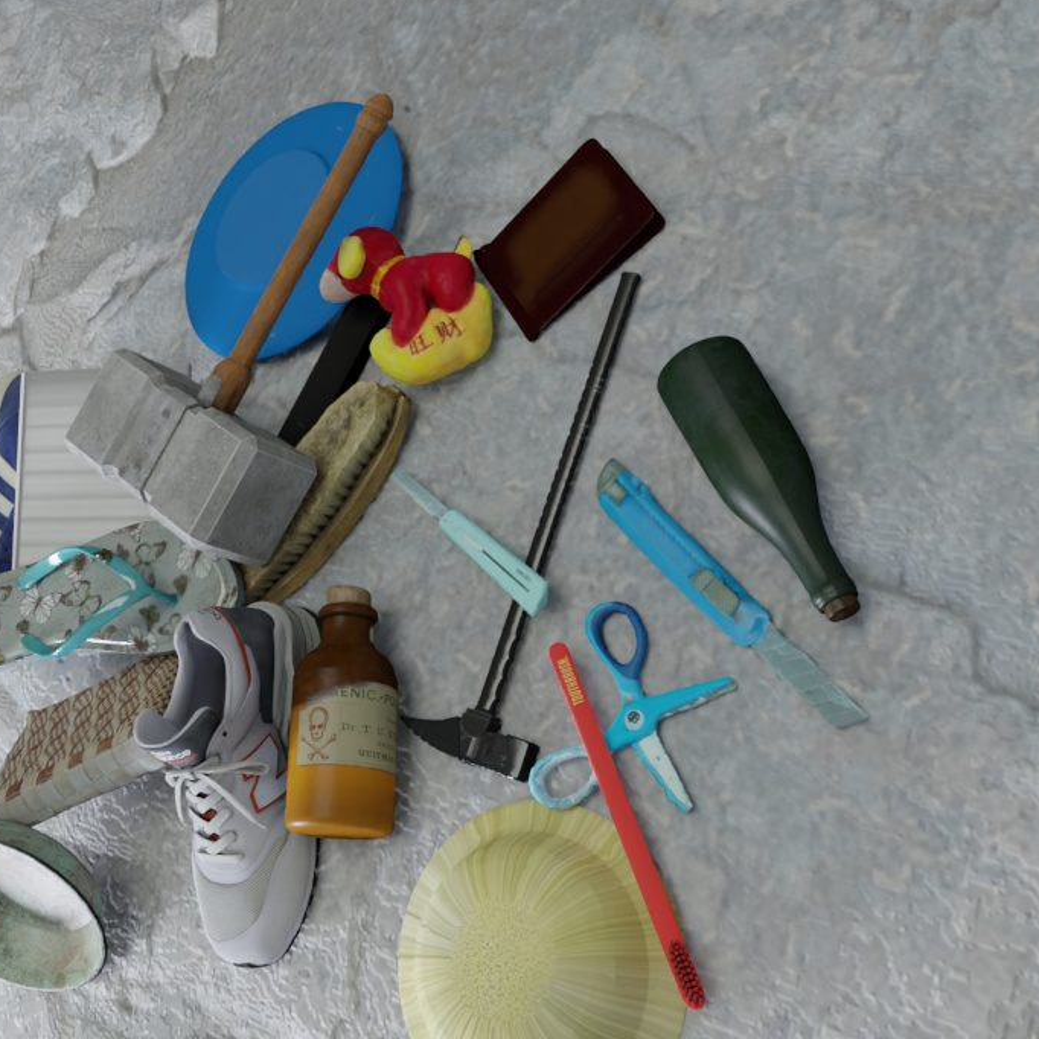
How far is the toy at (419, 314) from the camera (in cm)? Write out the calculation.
Edges: (321, 294), (490, 294)
Physical size across the view ≈ 11.7 cm
Apparent size = 490 - 321 = 169 px
Focal length ≈ 1400 px
Distance = focal length * physical size / apparent size = 1400 * 11.7 / 169 = 96.9 cm
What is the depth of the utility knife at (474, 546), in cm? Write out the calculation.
Edges: (400, 470), (543, 608)
Physical size across the view ≈ 12.7 cm
Apparent size = sqrt((543 - 400)^2 + (608 - 470)^2) = 199 px
Distance = focal length * physical size / apparent size = 1400 * 12.7 / 199 = 89.3 cm
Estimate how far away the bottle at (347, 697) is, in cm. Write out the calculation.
Edges: (349, 586), (339, 839)
Physical size across the view ≈ 16.1 cm
Apparent size = sqrt((349 - 339)^2 + (839 - 586)^2) = 253 px
Distance = focal length * physical size / apparent size = 1400 * 16.1 / 253 = 89.1 cm
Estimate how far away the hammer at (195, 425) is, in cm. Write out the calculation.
Edges: (388, 98), (156, 518)
Physical size across the view ≈ 32.6 cm
Apparent size = sqrt((388 - 156)^2 + (518 - 98)^2) = 480 px
Distance = focal length * physical size / apparent size = 1400 * 32.6 / 480 = 95.1 cm
